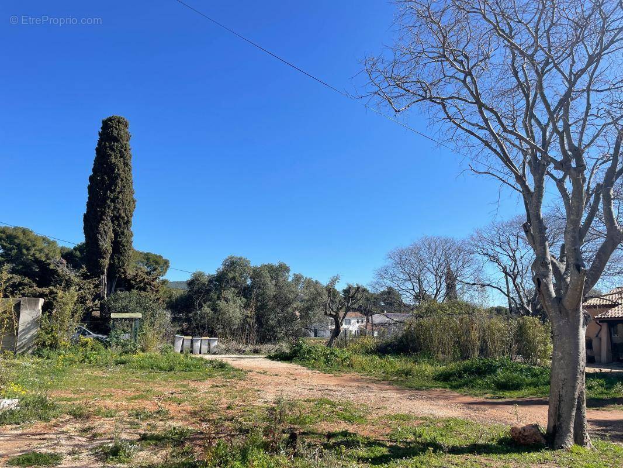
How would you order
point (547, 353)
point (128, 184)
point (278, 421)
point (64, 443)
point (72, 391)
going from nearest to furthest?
point (64, 443) < point (278, 421) < point (72, 391) < point (547, 353) < point (128, 184)

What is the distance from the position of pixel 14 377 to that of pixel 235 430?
5197 mm

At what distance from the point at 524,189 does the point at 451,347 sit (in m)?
10.4

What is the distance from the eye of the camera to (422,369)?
41.2ft

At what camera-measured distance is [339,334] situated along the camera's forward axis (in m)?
20.8

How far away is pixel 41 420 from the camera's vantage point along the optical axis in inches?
211

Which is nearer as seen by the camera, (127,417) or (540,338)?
(127,417)

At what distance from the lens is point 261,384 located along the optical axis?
384 inches

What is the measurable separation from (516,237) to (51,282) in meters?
28.6

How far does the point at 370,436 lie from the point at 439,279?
102 ft

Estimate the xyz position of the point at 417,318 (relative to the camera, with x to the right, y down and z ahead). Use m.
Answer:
(4.56, 3.63, 16.75)

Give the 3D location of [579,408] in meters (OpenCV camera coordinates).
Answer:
(3.32, 2.16, 4.83)

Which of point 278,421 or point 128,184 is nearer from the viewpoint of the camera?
point 278,421

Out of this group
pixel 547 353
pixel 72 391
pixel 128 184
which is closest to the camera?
pixel 72 391

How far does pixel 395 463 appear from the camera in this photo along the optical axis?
3986 millimetres

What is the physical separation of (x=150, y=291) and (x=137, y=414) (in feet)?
58.7

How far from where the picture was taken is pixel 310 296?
2825 cm

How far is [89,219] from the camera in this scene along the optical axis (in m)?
21.0

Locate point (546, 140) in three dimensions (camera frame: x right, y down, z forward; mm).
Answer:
(3616, -1446, 6004)

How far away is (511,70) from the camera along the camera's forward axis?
6.53 meters

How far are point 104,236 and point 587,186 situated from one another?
21.4 metres

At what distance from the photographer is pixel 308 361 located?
15641 millimetres

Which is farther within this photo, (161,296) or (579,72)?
(161,296)
